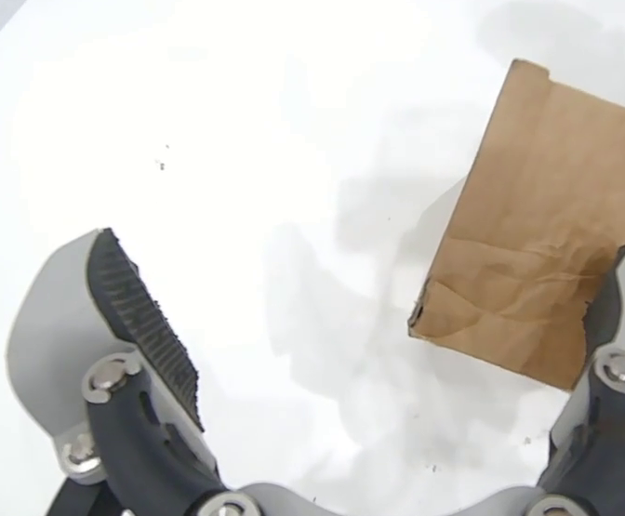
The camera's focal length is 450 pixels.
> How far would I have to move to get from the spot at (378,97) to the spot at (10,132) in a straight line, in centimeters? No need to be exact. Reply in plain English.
Measured point to point, the spot at (378,97) and the spot at (10,132) are 19 cm apart.
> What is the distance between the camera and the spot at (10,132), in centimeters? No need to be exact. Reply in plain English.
In camera coordinates, the spot at (10,132) has a depth of 25 cm.
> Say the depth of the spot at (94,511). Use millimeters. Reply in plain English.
The spot at (94,511) sits 85 mm from the camera.
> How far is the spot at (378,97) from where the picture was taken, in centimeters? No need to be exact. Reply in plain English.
From the lens, the spot at (378,97) is about 21 cm away.
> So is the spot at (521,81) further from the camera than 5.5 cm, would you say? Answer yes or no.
Yes.
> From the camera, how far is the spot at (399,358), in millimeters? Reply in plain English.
From the viewpoint of this photo, the spot at (399,358) is 197 mm away.
